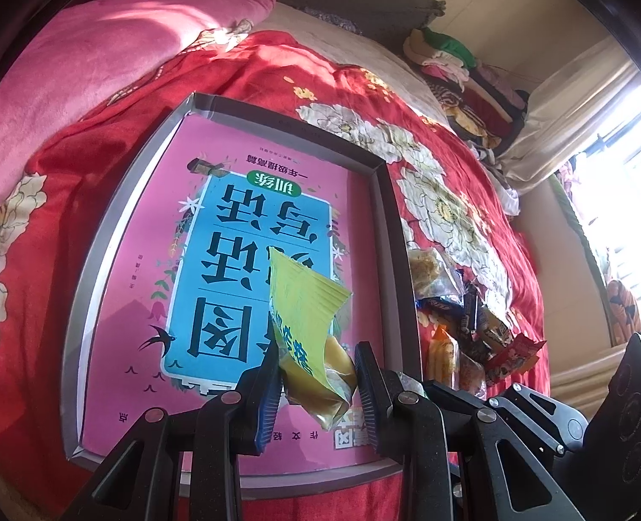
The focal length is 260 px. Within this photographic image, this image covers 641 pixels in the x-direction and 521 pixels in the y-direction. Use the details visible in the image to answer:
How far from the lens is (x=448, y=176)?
1.403ft

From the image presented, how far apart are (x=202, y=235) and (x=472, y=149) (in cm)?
163.6

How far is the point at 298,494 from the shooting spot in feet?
0.33

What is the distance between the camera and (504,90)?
3.886ft

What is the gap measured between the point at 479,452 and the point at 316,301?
7.8cm

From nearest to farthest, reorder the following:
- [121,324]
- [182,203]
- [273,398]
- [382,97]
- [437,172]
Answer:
[273,398]
[121,324]
[182,203]
[437,172]
[382,97]

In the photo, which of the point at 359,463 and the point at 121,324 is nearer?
the point at 121,324

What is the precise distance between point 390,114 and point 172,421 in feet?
1.87

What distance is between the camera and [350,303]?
20.4cm

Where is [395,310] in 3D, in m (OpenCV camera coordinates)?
(0.062, 0.041, 0.210)

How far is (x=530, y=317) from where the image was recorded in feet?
1.27

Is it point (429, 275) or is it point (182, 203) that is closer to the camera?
point (182, 203)

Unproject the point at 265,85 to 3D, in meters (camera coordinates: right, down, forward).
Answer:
(-0.074, -0.239, 0.293)

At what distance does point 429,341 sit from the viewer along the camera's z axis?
0.728ft

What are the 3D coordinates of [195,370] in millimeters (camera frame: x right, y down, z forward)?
(-74, 63, 132)

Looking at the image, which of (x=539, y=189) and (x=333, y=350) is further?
(x=539, y=189)

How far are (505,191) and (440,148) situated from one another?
3.122ft

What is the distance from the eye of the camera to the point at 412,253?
224 mm

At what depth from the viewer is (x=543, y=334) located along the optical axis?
1.292ft

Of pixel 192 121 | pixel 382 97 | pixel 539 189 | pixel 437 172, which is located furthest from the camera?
pixel 539 189

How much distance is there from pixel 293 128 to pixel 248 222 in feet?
0.40

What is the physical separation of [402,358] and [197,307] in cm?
15.3

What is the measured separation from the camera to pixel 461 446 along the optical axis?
0.189 feet
